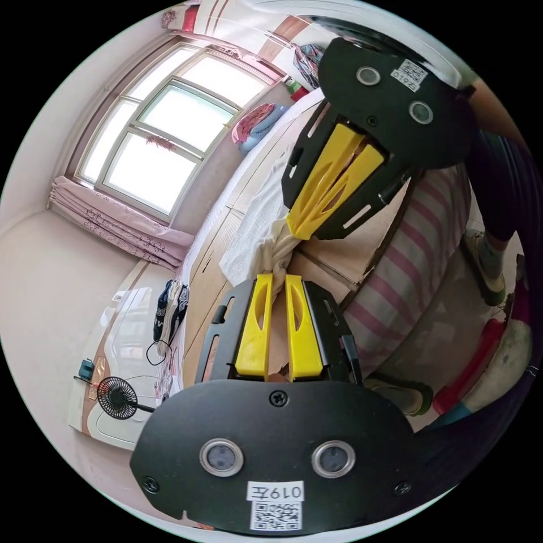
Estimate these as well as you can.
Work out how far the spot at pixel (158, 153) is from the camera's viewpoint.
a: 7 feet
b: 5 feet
a
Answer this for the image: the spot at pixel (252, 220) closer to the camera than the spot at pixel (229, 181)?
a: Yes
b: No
a
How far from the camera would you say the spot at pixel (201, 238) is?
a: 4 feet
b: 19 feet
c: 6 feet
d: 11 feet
c
